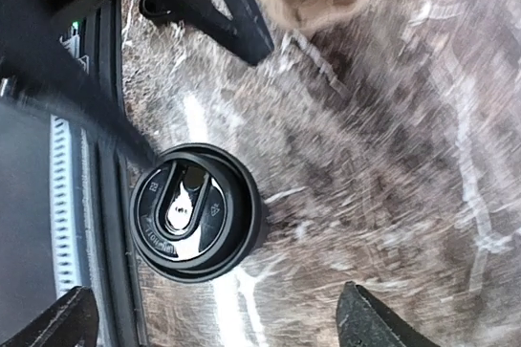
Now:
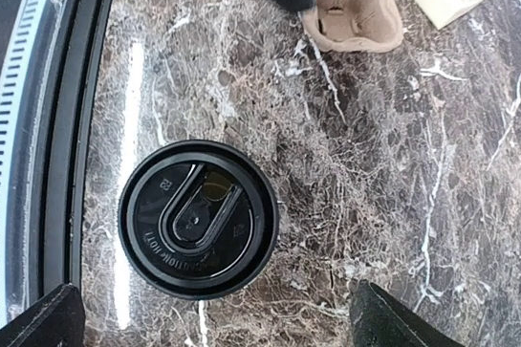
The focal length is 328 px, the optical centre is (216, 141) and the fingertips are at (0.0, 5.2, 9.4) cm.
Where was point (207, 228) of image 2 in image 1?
[192, 213]
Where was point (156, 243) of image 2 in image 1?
[154, 236]
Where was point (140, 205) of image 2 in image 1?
[140, 210]
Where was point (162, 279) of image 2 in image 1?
[170, 268]
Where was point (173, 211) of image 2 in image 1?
[162, 206]
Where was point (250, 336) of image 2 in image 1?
[302, 327]
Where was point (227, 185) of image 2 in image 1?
[202, 175]
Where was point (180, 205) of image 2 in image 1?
[167, 200]
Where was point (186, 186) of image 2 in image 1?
[168, 183]
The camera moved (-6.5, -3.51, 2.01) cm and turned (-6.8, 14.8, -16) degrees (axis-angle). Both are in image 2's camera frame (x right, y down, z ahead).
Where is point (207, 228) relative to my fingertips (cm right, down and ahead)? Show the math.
In image 1: (192, 213)
Lens distortion: small
Corrected for the turn = (192, 213) rotated by (6.8, -14.8, 16) degrees = (91, 155)
Parallax in x = 91 - 207 = -116 px
Pixels from centre = 91 - 216 = -125 px
Depth = (focal length * move right - pixels from centre * move ahead) / parallax = (328 * (-6.5) - (-125) * 2.01) / (-116) = (-2132 - (-251.25)) / (-116) = -1880.75 / (-116) = 16.2 cm
Right of the camera = (x - centre x) * depth / focal length = (207 - 216) * 16.2 / 328 = -0.4 cm
Down from the camera = (y - centre y) * depth / focal length = (228 - 141) * 16.2 / 328 = 4.3 cm
From the fingertips = (right, down, depth) - fingertips = (-0.4, 4.3, 16.2) - (0.0, 5.2, 9.4) = (-0.4, -0.9, 6.8) cm
Between the fingers? no
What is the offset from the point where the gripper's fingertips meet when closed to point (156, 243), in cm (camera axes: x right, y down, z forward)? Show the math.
In image 1: (154, 236)
Lens distortion: small
Corrected for the turn = (154, 236) rotated by (6.8, -14.8, 16) degrees = (42, 168)
Parallax in x = 42 - 156 = -114 px
Pixels from centre = 42 - 216 = -174 px
Depth = (focal length * move right - pixels from centre * move ahead) / parallax = (328 * (-6.5) - (-174) * 2.01) / (-114) = (-2132 - (-349.74)) / (-114) = -1782.26 / (-114) = 15.6 cm
Right of the camera: about -3.0 cm
Down from the camera: about 5.1 cm
From the fingertips = (right, down, depth) - fingertips = (-3.0, 5.1, 15.6) - (0.0, 5.2, 9.4) = (-3.0, -0.1, 6.2) cm
Between the fingers? no
